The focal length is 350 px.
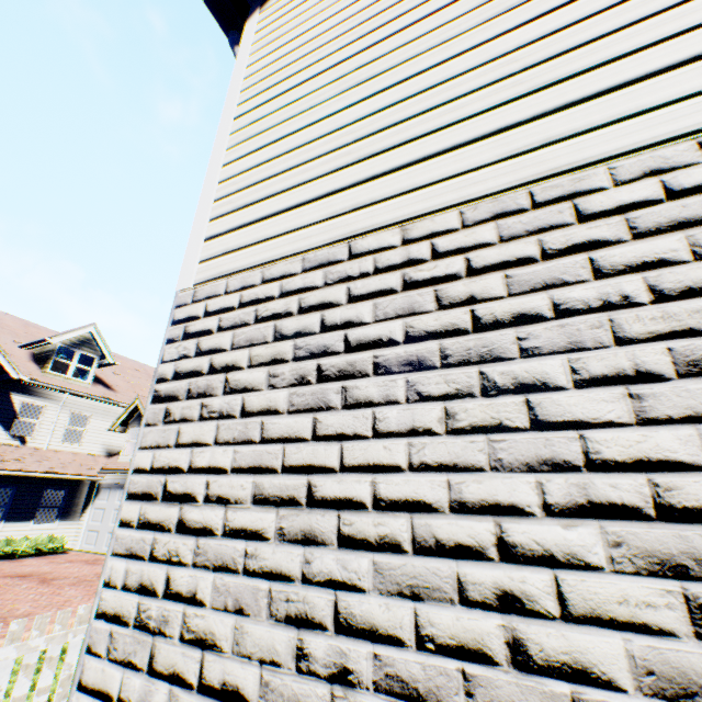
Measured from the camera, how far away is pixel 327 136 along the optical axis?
208 centimetres

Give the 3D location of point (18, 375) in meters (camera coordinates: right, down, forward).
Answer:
(-13.37, 0.99, 14.09)

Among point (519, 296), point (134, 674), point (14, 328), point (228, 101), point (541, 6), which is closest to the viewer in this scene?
point (519, 296)

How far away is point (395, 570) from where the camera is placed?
107cm

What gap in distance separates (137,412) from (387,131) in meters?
20.2

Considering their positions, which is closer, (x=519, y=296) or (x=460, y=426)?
(x=460, y=426)

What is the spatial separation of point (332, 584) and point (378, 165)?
1838mm

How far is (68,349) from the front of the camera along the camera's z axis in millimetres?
19406

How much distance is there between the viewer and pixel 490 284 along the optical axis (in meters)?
1.29

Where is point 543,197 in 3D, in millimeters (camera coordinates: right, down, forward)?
(726, -577, 1324)

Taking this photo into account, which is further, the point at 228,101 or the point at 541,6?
the point at 228,101

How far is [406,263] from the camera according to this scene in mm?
1487

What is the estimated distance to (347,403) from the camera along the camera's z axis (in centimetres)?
136

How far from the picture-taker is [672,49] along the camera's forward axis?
1319mm

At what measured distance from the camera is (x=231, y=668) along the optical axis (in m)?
1.18

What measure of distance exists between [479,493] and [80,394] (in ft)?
69.2

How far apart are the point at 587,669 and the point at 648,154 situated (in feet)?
5.10

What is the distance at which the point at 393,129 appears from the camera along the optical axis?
1.85 m

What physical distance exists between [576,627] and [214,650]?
1153 millimetres

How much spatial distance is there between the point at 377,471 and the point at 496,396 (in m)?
0.47

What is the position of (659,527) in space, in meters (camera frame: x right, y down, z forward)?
(0.76, 0.43, 0.86)

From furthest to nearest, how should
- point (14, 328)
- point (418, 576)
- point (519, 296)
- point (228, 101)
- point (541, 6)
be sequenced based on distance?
point (14, 328) > point (228, 101) > point (541, 6) > point (519, 296) > point (418, 576)

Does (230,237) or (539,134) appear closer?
(539,134)
